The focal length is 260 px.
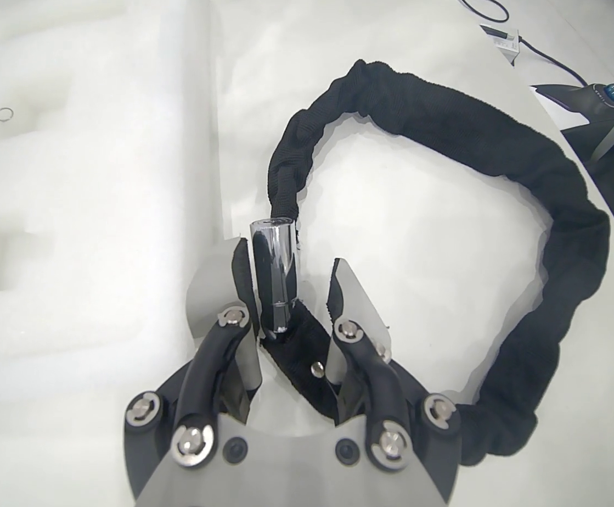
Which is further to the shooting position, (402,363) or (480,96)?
(480,96)

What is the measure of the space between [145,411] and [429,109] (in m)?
0.198

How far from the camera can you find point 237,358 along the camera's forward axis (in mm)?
78

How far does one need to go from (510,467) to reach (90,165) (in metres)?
0.260

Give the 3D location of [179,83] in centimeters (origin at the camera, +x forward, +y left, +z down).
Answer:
(14.3, 7.1, -9.5)

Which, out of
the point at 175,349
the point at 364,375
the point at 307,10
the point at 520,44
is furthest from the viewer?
the point at 520,44

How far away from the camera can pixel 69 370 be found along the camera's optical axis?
91 mm

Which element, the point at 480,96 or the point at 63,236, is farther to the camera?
the point at 480,96

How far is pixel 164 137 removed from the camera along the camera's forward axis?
13.1 centimetres

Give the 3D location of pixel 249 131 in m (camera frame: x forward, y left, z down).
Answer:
(0.178, 0.039, -0.083)

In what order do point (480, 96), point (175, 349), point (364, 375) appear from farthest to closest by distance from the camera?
point (480, 96), point (175, 349), point (364, 375)

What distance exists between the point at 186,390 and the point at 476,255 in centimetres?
16.2

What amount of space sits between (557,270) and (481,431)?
98 millimetres

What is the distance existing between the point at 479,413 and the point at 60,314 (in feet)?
0.611

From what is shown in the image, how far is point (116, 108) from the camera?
13.7cm

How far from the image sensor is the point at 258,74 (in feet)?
0.636

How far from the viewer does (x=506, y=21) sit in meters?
1.107

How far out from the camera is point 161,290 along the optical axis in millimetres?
106

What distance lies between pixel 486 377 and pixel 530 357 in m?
0.022

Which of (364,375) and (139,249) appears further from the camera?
(139,249)

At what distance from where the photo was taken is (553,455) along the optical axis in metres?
0.123

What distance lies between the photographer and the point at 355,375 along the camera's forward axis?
0.077 meters

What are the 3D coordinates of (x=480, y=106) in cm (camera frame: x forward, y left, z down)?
(15.4, -10.0, -8.5)
